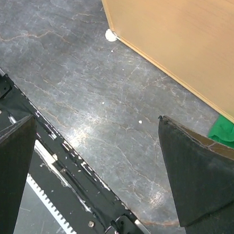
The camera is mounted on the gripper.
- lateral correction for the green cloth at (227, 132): 263mm to the right.
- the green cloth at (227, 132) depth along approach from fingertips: 145mm.
